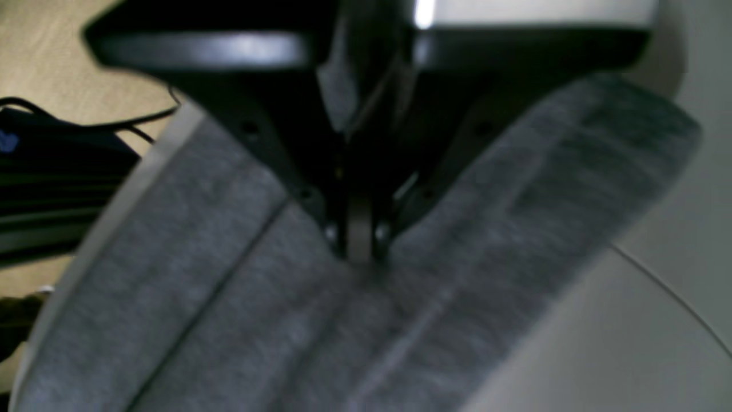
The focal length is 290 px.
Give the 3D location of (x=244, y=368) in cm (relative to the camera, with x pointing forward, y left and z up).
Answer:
(12.8, 5.1, -6.9)

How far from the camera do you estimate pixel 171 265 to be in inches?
5.17

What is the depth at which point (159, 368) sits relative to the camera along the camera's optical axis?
0.451 feet

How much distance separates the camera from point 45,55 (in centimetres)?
98.2

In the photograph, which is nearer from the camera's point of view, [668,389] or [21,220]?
[668,389]

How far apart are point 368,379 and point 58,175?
270 mm

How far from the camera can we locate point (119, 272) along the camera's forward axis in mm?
132

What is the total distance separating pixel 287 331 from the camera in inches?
5.00

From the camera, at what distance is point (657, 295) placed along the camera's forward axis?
0.384 ft

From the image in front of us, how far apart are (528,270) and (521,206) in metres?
0.024

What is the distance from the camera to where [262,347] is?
12.8 cm

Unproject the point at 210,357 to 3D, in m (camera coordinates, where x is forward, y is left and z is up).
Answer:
(0.131, 0.066, -0.065)

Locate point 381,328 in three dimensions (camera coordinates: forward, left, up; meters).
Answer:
(0.121, -0.007, -0.051)

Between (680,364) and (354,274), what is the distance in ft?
0.441

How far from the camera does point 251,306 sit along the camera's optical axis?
0.423 ft

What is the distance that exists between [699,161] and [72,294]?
26.3cm

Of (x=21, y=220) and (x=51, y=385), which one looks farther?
(x=21, y=220)

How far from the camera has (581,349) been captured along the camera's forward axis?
0.121 meters

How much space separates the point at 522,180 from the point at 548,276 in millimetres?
36
